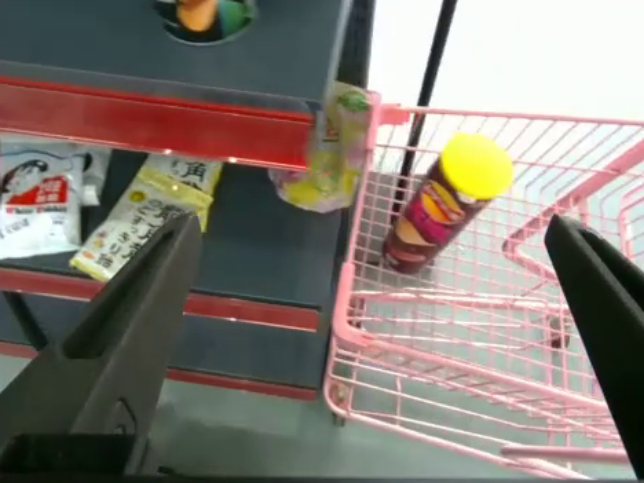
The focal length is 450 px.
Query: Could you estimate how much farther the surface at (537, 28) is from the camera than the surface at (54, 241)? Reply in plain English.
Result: The camera's distance to the surface at (537, 28) is greater than its distance to the surface at (54, 241) by 100 cm.
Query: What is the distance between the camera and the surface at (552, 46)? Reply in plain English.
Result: Looking through the camera, the surface at (552, 46) is about 165 cm away.
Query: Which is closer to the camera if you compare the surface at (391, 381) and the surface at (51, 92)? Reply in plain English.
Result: The surface at (391, 381) and the surface at (51, 92) differ in depth, and the closer of them is the surface at (51, 92).
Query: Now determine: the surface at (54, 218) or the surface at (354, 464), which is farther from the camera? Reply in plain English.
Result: Of the surface at (54, 218) and the surface at (354, 464), the more distant from the viewpoint is the surface at (354, 464).
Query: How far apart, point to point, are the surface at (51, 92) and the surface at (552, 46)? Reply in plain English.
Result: distance from the surface at (51, 92) to the surface at (552, 46) is roughly 181 cm
